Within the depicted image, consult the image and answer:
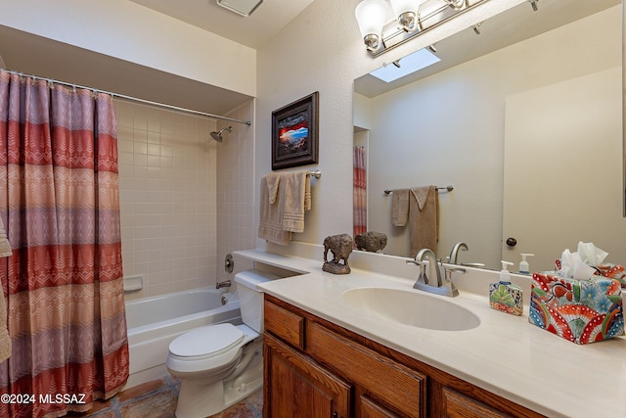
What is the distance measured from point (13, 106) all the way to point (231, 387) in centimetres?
199

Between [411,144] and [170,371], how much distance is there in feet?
5.43

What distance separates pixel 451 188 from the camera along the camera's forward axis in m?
1.12

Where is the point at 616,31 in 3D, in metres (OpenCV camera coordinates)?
(0.89, -0.52, 0.78)

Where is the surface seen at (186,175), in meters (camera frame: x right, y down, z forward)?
(-1.30, -0.34, 2.74)

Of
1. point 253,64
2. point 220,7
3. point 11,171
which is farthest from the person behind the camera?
point 253,64

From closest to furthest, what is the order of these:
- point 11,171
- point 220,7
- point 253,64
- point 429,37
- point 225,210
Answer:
1. point 429,37
2. point 11,171
3. point 220,7
4. point 253,64
5. point 225,210

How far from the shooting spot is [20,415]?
140 centimetres

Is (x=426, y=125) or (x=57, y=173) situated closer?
(x=426, y=125)

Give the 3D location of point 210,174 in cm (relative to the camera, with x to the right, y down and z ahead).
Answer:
(-111, -37, 288)

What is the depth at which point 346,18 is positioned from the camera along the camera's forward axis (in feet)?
4.95

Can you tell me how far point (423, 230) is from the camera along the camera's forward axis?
1.20 m

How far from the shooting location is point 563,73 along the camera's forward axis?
845 millimetres

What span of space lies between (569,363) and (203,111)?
297cm

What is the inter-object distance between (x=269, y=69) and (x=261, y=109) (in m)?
0.30

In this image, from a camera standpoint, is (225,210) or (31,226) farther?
(225,210)

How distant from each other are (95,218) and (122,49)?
1.08 meters

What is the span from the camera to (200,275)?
2.81 m

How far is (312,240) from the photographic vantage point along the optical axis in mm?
1725

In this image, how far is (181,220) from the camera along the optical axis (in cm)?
271

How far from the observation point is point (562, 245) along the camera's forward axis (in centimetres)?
85

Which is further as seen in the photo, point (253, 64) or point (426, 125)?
point (253, 64)

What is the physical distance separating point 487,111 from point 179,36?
2.02m
